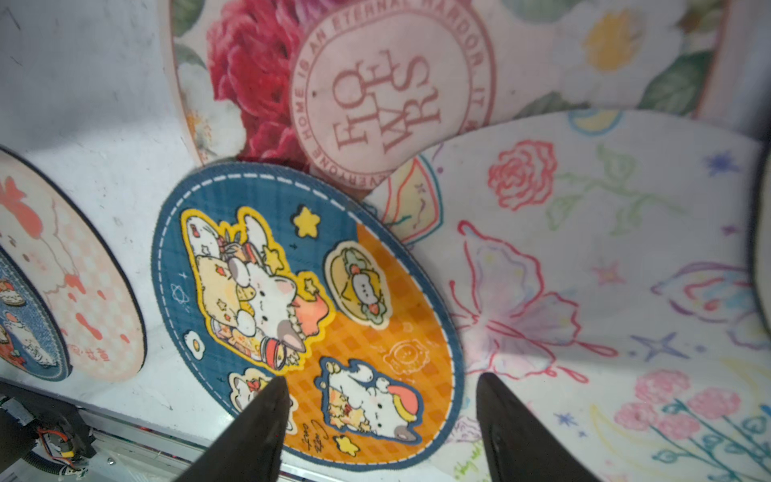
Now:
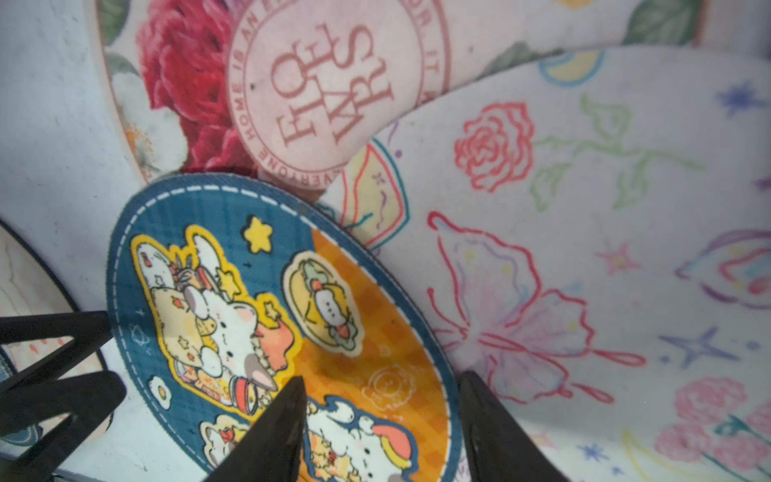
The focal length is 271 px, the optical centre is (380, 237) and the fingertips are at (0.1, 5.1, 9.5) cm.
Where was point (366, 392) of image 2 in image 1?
[387, 358]
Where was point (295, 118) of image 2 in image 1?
[350, 126]
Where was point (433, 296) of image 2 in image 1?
[453, 287]
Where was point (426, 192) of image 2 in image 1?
[459, 204]
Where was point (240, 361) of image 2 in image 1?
[274, 325]
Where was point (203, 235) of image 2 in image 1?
[254, 216]
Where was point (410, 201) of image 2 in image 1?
[445, 209]
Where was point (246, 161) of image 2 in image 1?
[300, 157]
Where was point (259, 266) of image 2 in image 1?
[304, 249]
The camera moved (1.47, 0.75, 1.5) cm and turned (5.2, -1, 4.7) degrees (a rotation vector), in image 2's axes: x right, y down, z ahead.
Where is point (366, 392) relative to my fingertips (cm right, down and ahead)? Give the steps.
In image 1: (387, 358)
Lens distortion: small
With the camera's turn undone = (387, 358) rotated by (-5.2, 1, -4.7) degrees = (404, 388)
Disparity in x = 404 - 366 = 38 px
Pixels from centre = 404 - 380 = 24 px
Depth = (focal length * move right - pixels from centre * move ahead) / disparity = (271 * 1.47 - 24 * 1.5) / 38 = (398.37 - 36) / 38 = 362.37 / 38 = 9.5 cm
Right of the camera ~ -0.5 cm
Down from the camera ~ 5.1 cm
From the fingertips = (right, down, depth) - fingertips = (-0.5, 5.1, 9.5) - (0.1, 5.1, 9.5) = (-0.6, 0.0, 0.0) cm
If I closed now, would that point be between the fingertips? yes
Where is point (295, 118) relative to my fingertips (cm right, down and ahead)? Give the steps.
In image 1: (350, 126)
Lens distortion: small
With the camera's turn undone = (350, 126) rotated by (-5.2, 1, -4.7) degrees = (348, 156)
Disparity in x = 348 - 295 = 53 px
Pixels from centre = 348 - 380 = -32 px
Depth = (focal length * move right - pixels from centre * move ahead) / disparity = (271 * 1.47 - (-32) * 1.5) / 53 = (398.37 - (-48)) / 53 = 446.37 / 53 = 8.4 cm
Right of the camera ~ -2.6 cm
Down from the camera ~ -3.4 cm
From the fingertips = (right, down, depth) - fingertips = (-2.6, -3.4, 8.4) - (0.1, 5.1, 9.5) = (-2.7, -8.5, -1.1) cm
If I closed now, would that point be between the fingertips? no
